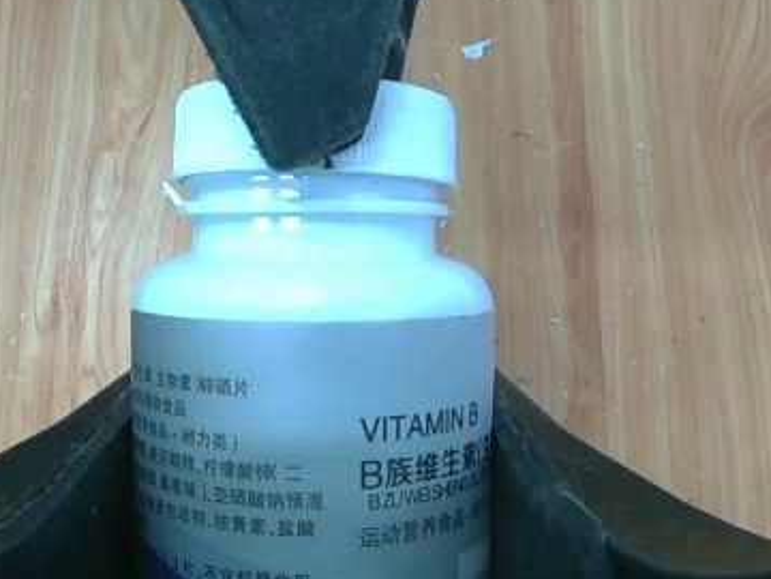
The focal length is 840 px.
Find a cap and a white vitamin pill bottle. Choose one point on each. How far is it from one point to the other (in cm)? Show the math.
Cap: at (407, 140), depth ≈ 10.1 cm
White vitamin pill bottle: at (315, 348), depth ≈ 9.4 cm
Gap in the image plane ≈ 2.7 cm
Depth gap = 10.1 − 9.4 = 0.7 cm
Total distance = √(gap in the image plane² + depth gap²) = √(2.7² + 0.7²) = 2.8 cm
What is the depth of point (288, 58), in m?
0.094
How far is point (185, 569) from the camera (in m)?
0.100
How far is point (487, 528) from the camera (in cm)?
11.1
